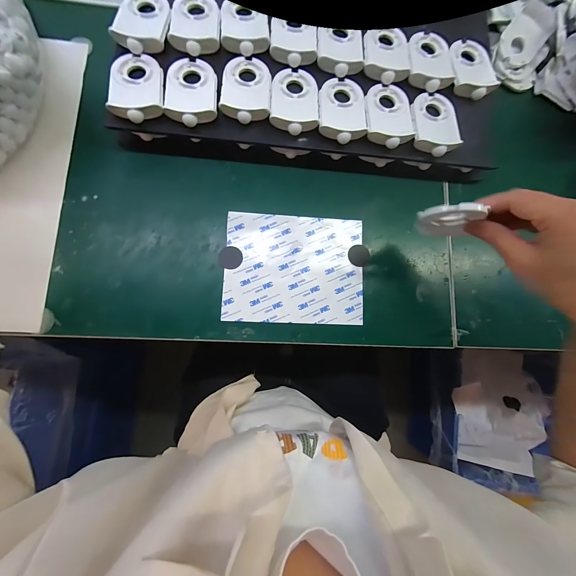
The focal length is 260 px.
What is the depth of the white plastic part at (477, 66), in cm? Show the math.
Endpoints: (473, 41), (473, 100)
Actual size: about 7.8 cm
Size in pixels = 100 - 41 = 59 px
Depth = focal length * actual size / size in pixels = 260 * 7.8 / 59 = 34.4 cm
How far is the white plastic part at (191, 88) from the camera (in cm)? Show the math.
Endpoints: (188, 58), (189, 127)
Actual size: about 8.2 cm
Size in pixels = sqrt((189 - 188)^2 + (127 - 58)^2) = 69 px
Depth = focal length * actual size / size in pixels = 260 * 8.2 / 69 = 30.9 cm
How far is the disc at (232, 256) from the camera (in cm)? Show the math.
Endpoints: (218, 258), (243, 258)
Actual size: about 3.1 cm
Size in pixels = 243 - 218 = 25 px
Depth = focal length * actual size / size in pixels = 260 * 3.1 / 25 = 32.2 cm
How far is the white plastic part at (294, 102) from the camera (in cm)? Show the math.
Endpoints: (292, 69), (293, 135)
Actual size: about 8.0 cm
Size in pixels = sqrt((293 - 292)^2 + (135 - 69)^2) = 66 px
Depth = focal length * actual size / size in pixels = 260 * 8.0 / 66 = 31.5 cm
